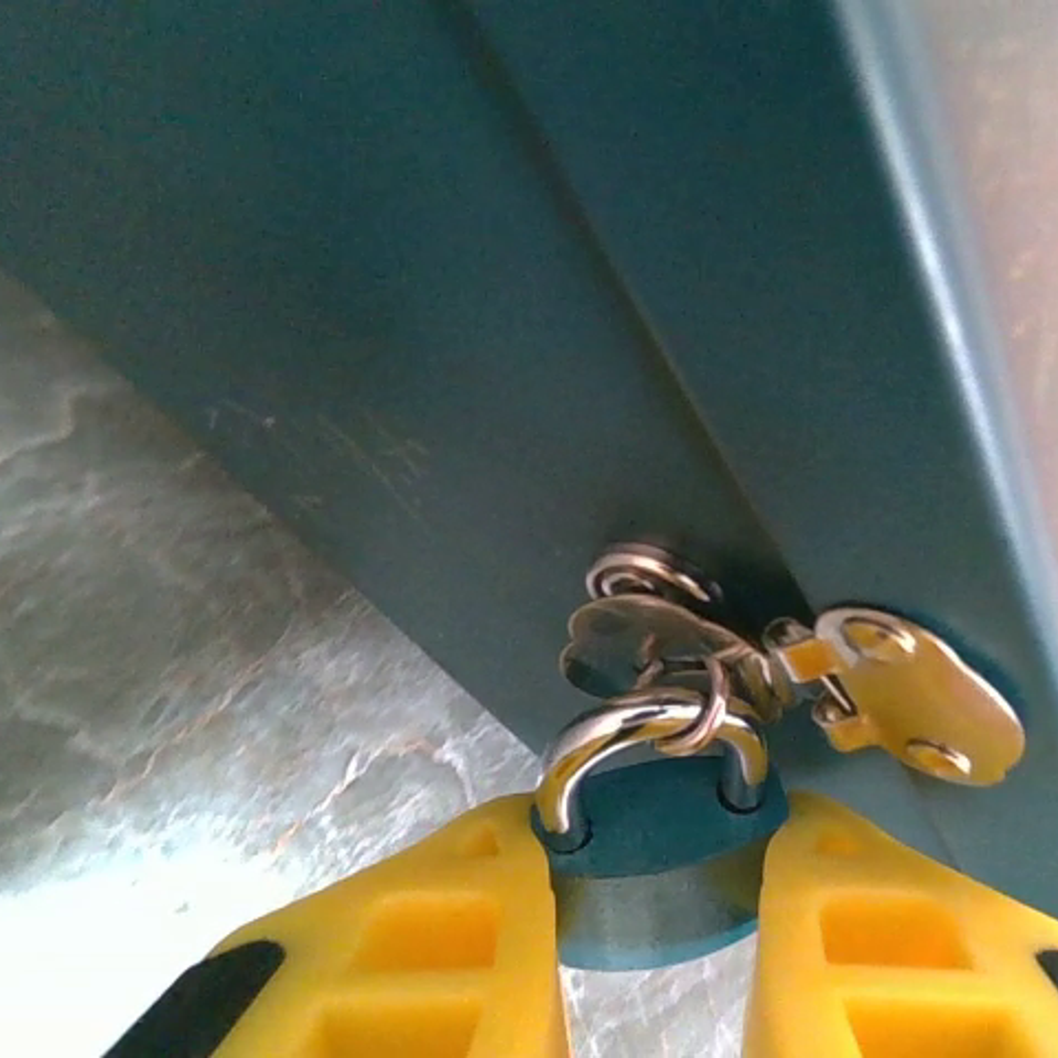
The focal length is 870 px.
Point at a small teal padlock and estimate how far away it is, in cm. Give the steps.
Position in the image: (657, 843)
Edges: (547, 848), (785, 801)
Size in the image = √((785 − 547)² + (848 − 801)²) = 243 px
True size ≈ 2.3 cm
Distance from the camera = focal length × true size ÷ size in the image = 870 × 2.3 ÷ 243 = 8.2 cm
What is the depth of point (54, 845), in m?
0.094
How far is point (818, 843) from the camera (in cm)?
8.1
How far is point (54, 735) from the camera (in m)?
0.093
